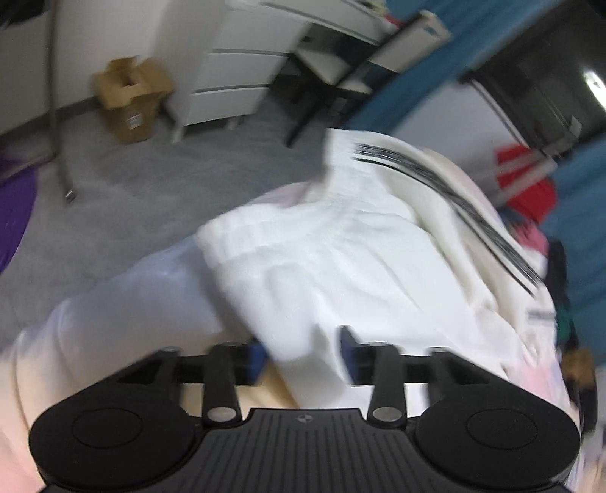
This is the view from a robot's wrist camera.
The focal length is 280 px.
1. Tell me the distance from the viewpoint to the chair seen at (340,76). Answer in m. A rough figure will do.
The depth is 1.09m.
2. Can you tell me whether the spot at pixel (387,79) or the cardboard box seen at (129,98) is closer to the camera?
The cardboard box seen at (129,98) is closer to the camera.
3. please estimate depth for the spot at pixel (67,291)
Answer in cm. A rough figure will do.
63cm.
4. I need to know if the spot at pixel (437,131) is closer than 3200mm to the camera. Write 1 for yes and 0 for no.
1
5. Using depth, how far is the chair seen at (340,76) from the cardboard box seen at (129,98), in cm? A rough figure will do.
Close to 90cm.
